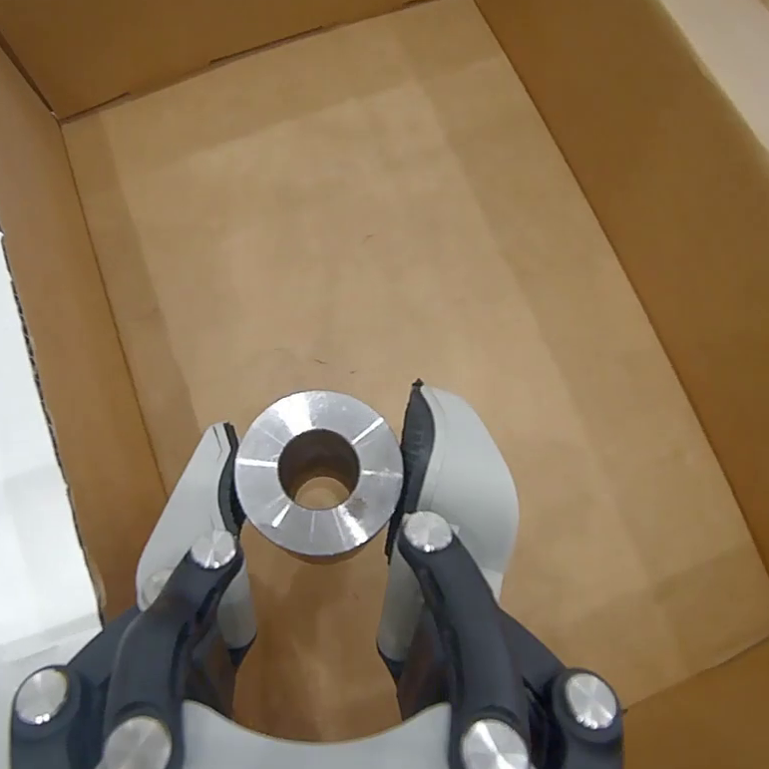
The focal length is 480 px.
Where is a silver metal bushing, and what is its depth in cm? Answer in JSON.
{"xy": [276, 451], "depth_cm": 11.1}
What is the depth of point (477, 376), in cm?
18.3
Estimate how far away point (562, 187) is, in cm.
19.4
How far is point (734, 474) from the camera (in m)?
0.17
